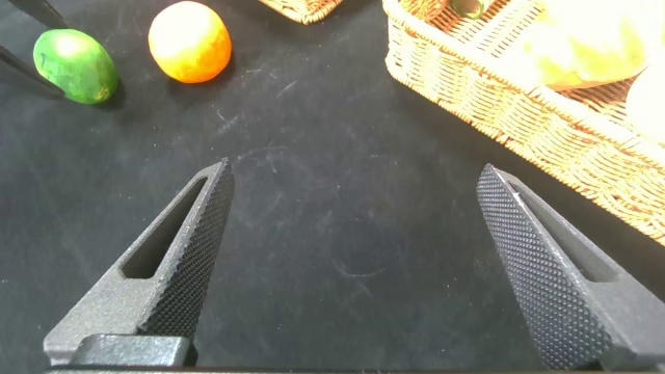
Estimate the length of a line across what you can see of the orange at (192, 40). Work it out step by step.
Physical size ≈ 7.0 cm
Edge pixels: (157, 62), (222, 23)
Size in the image = √((222 - 157)² + (62 - 23)²) = 76 px
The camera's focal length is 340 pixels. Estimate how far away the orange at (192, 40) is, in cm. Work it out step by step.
Distance = focal length · physical size / size in the image = 340 · 7.0 / 76 = 31.3 cm
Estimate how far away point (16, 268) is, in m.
0.301
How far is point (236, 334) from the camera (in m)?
0.245
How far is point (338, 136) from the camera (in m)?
0.288
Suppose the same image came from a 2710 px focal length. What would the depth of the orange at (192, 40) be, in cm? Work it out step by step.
Distance = focal length · physical size / size in the image = 2710 · 7.0 / 76 = 249.6 cm
